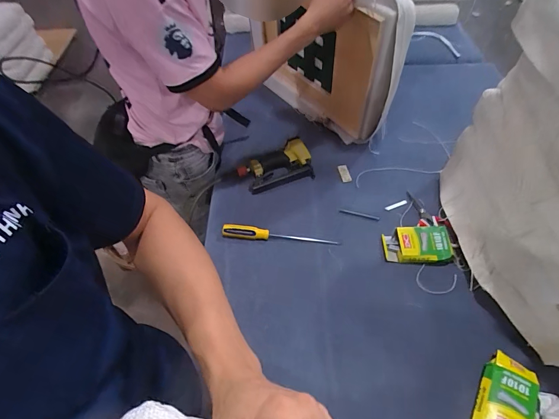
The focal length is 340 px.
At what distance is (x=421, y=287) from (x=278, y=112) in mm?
705

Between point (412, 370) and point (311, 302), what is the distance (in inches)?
9.70

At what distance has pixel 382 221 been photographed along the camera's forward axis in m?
0.856

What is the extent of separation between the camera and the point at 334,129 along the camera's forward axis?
3.462 feet

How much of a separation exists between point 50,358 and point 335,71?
2.846 ft

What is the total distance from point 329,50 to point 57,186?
2.465 ft

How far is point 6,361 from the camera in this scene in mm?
200

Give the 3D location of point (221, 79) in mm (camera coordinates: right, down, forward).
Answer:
(-123, -275, 718)

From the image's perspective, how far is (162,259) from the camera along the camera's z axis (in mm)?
386

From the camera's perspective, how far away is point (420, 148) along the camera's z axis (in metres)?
1.008

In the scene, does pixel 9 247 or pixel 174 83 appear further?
pixel 174 83

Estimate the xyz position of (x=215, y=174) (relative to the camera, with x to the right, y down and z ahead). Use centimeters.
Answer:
(-17.6, -9.6, 94.4)

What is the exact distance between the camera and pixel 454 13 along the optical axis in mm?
1320

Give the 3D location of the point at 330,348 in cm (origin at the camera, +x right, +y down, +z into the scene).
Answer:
(11.3, 30.8, 75.6)

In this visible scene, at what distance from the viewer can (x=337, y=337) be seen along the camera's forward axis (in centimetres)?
75.5

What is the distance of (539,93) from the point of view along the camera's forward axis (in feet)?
1.813

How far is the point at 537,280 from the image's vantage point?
601mm

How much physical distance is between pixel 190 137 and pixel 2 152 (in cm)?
60.1

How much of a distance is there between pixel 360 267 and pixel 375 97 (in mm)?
434

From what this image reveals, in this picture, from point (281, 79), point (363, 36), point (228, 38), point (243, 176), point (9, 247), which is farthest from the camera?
point (228, 38)

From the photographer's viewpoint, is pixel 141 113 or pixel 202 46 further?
pixel 141 113

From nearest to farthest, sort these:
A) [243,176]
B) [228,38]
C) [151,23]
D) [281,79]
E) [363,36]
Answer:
[151,23], [363,36], [243,176], [281,79], [228,38]

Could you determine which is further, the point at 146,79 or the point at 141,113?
the point at 141,113
